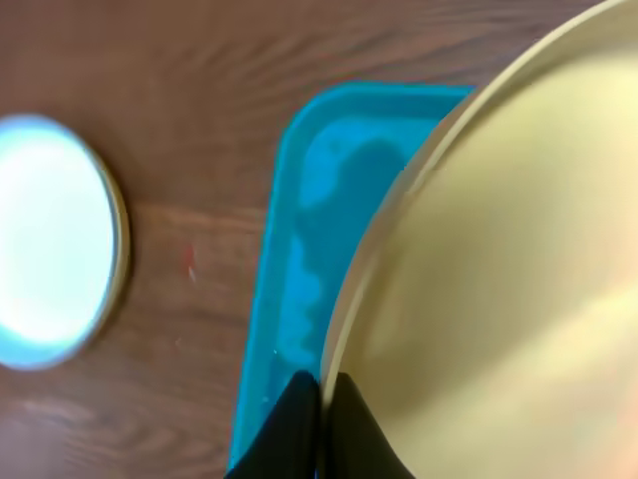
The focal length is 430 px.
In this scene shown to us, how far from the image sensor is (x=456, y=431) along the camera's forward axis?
0.111 metres

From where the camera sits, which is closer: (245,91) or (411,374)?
(411,374)

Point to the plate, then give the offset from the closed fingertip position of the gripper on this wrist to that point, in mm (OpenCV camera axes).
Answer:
[558, 266], offset (62, -27, 15)

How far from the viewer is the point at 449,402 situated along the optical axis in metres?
0.109

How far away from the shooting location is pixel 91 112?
0.351 metres

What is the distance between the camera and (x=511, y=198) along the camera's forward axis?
10.1 cm

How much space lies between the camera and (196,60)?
0.321 metres

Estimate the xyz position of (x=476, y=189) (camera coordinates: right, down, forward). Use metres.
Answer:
(0.036, -0.011, 0.097)

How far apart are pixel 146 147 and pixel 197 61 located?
0.245 ft

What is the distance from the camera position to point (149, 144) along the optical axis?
0.331 meters

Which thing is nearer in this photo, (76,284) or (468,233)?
(468,233)

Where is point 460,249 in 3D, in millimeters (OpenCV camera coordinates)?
(33, 2, 100)

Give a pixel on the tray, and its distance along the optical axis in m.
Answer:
[307, 200], 0.282 m

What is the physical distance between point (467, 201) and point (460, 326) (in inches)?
1.22

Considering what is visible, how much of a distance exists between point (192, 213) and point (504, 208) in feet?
0.831

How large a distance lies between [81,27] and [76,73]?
0.130ft

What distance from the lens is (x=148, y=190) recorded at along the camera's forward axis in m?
0.329

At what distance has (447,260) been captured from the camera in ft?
0.326

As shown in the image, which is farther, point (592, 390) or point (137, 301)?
point (137, 301)
